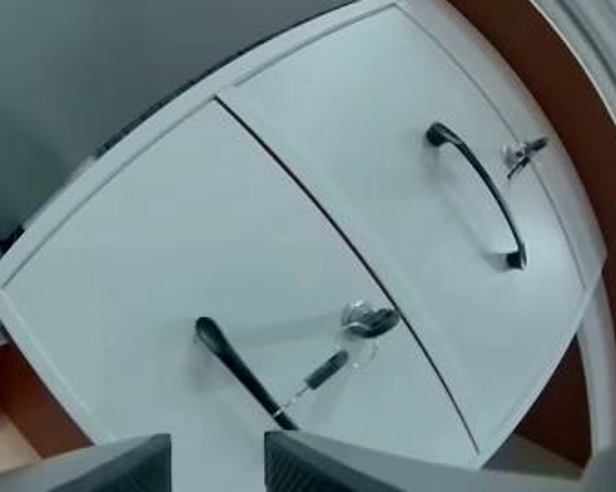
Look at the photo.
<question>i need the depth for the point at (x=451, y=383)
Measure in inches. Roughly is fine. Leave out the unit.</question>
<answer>6</answer>
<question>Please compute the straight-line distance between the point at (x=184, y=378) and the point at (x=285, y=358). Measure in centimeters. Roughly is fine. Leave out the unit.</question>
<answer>5</answer>
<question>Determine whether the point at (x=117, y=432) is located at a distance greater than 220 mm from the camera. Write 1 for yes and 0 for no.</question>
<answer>0</answer>
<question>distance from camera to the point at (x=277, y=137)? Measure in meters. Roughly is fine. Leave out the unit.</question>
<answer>0.15</answer>
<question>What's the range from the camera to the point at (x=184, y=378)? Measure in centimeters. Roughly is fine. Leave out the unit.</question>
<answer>12</answer>
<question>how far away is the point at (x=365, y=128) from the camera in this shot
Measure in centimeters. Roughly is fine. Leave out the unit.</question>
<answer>17</answer>
